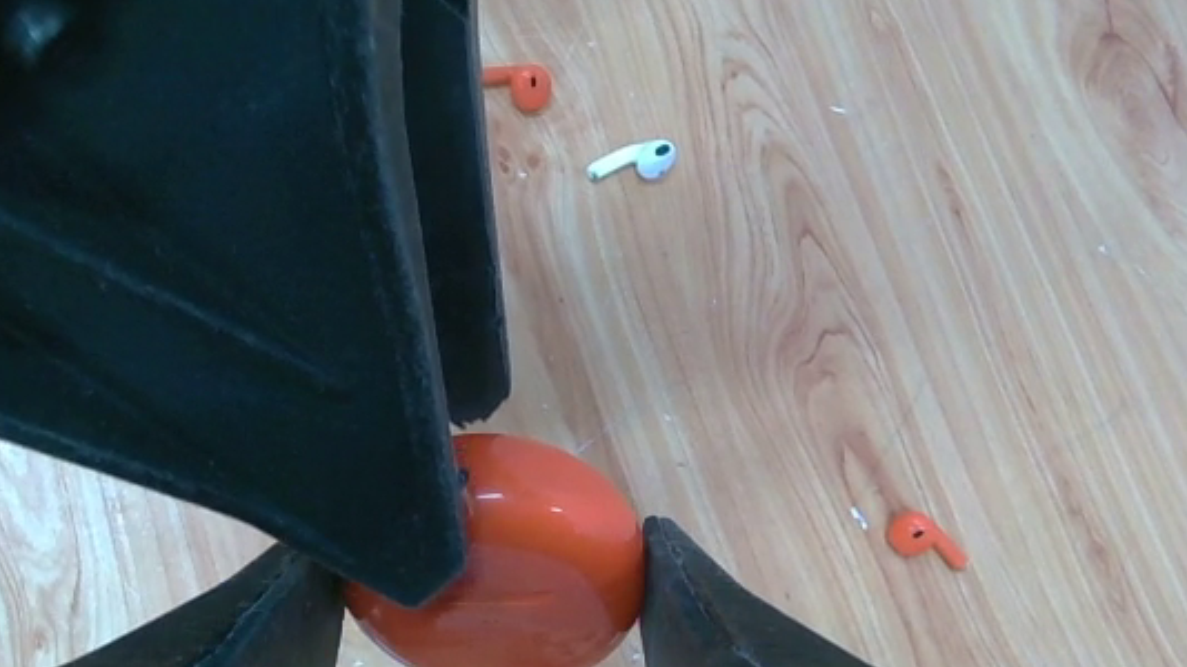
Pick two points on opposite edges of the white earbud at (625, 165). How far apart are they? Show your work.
Real size ≈ 3.4 cm
Endpoints: (587, 172), (677, 156)
Apparent size = √((677 - 587)² + (172 - 156)²) = 91 px
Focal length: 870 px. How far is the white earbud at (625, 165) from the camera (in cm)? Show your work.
Distance = focal length · real size / apparent size = 870 · 3.4 / 91 = 32.5 cm
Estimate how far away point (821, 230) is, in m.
0.34
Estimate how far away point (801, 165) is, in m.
0.34
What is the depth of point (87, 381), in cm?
9.6
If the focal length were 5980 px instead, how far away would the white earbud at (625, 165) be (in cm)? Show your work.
Distance = focal length · real size / apparent size = 5980 · 3.4 / 91 = 223.4 cm
